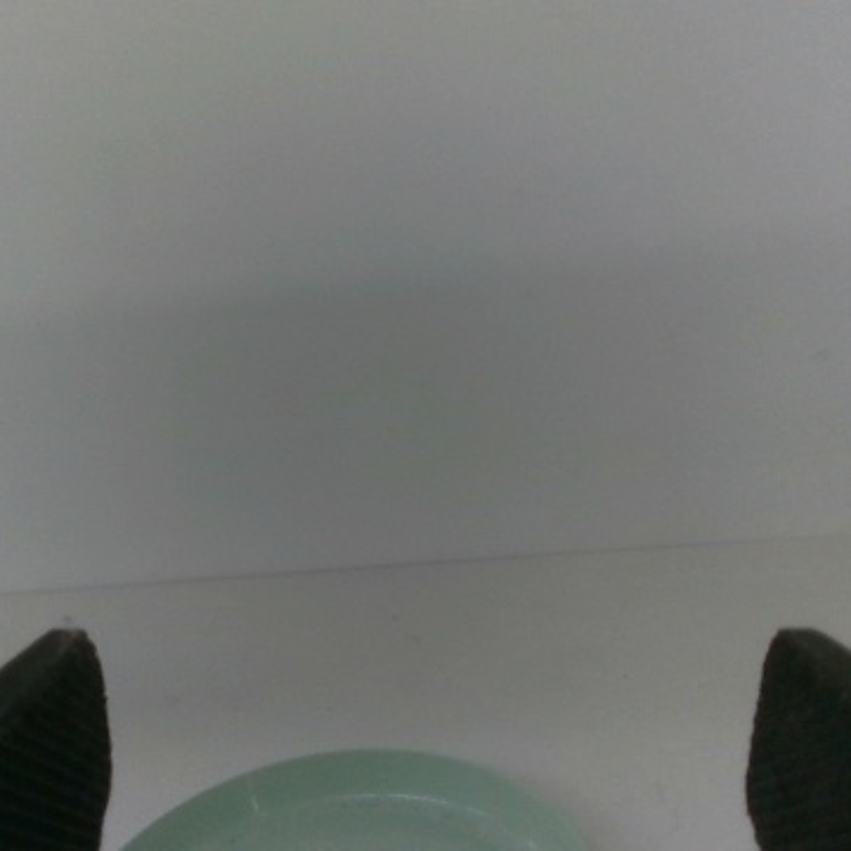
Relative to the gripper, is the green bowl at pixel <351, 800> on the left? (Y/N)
Y.
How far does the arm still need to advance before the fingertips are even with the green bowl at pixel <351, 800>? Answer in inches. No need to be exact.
10 in.
